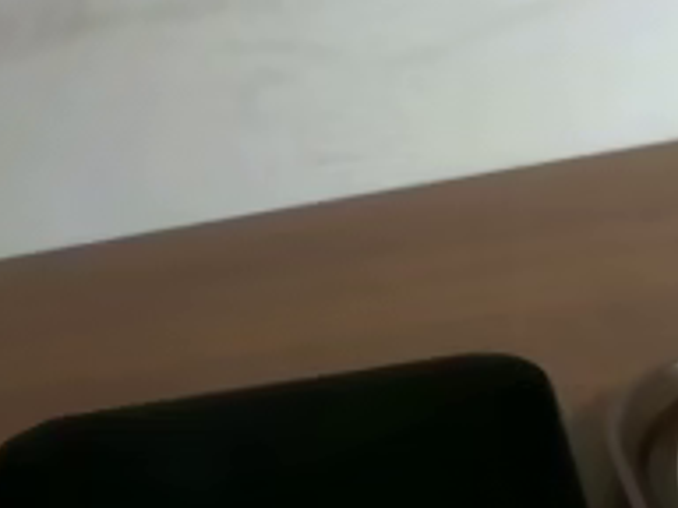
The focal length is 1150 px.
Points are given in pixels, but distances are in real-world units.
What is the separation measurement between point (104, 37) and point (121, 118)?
0.043 meters

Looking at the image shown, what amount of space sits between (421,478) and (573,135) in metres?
0.284

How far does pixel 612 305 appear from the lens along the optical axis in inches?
18.82

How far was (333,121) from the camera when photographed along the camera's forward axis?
24.17 inches

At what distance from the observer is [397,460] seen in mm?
384

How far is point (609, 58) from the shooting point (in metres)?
0.601

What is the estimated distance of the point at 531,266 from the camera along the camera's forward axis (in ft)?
1.715

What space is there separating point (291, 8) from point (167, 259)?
0.464ft

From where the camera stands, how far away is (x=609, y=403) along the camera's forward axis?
416mm

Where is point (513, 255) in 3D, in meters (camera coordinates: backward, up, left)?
(-0.533, -0.002, -0.077)

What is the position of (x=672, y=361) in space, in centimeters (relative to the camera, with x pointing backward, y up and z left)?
(-40.9, -3.8, -11.4)

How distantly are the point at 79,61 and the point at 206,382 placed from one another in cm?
21.2

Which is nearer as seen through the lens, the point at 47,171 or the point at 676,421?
the point at 676,421

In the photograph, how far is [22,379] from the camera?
20.12 inches

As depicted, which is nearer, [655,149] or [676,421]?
[676,421]

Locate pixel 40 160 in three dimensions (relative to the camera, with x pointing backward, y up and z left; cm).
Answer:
(-62.3, 5.1, 16.4)

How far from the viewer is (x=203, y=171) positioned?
2.051ft

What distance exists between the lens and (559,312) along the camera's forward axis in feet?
1.574

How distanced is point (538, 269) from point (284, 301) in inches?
4.50

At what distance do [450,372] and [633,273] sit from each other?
0.155m
